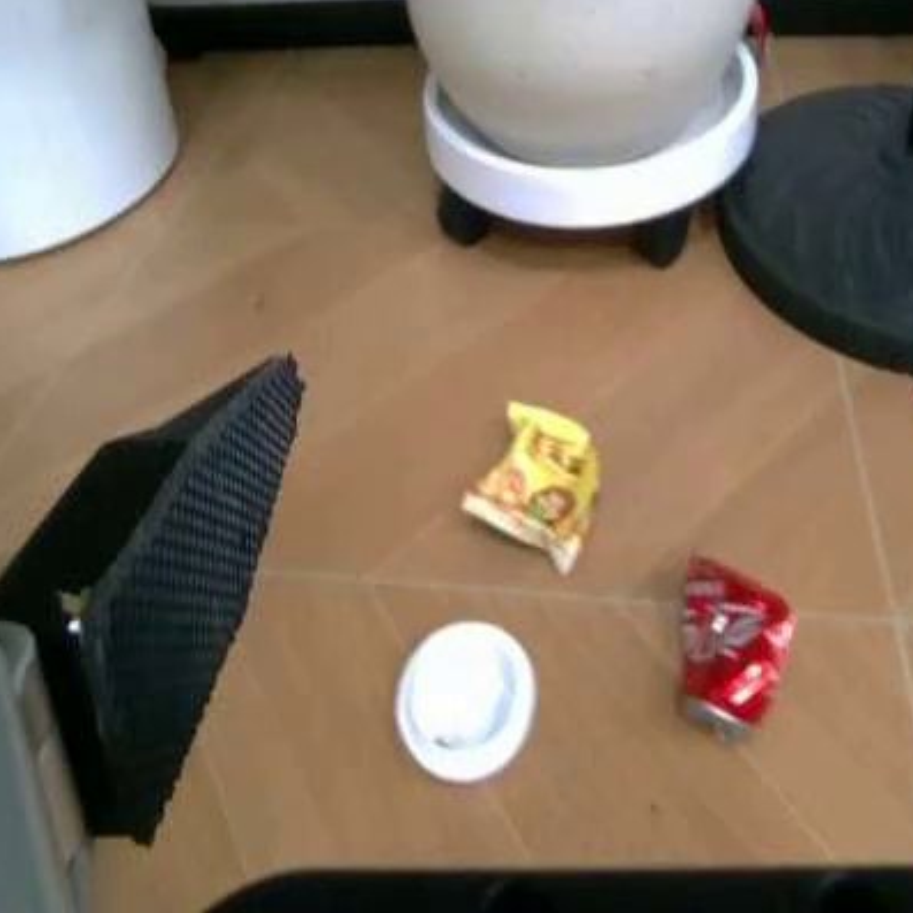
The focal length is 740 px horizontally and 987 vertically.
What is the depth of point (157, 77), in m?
1.016
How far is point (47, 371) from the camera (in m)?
0.783
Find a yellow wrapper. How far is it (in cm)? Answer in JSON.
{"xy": [536, 479], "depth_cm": 61.8}
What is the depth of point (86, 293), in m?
0.866
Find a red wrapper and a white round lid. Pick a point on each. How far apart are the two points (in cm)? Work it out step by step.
Red wrapper: pixel (732, 642), depth ≈ 47.4 cm
White round lid: pixel (467, 695), depth ≈ 51.0 cm
Offset across the image ≈ 17.7 cm
Depth offset = 51.0 - 47.4 = 3.6 cm
Distance = √(offset across the image² + depth offset²) = √(17.7² + 3.6²) = 18.1 cm
